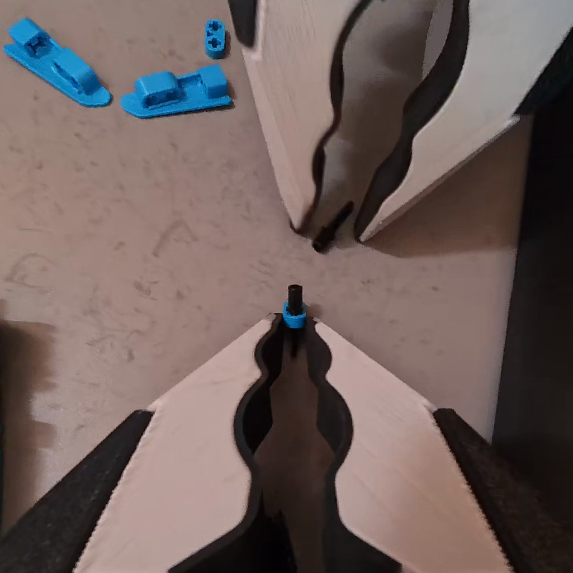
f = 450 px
Query: How far away from the viewer does the small blue connector seen at <293, 315> sit?
A: 0.01 meters B: 0.14 meters C: 0.07 meters D: 0.03 meters
Result: B
Query: Give the depth of the surface at <231, 155> relative to the camera.
A: 0.18 meters B: 0.12 meters
Result: A
Query: Tell me the distance from the viewpoint to the small blue link seen at <214, 38>.
A: 0.20 meters B: 0.09 meters
Result: A
Query: Tell me the distance from the camera to the surface at <57, 391>.
A: 0.14 meters B: 0.06 meters C: 0.03 meters D: 0.01 meters
Result: A
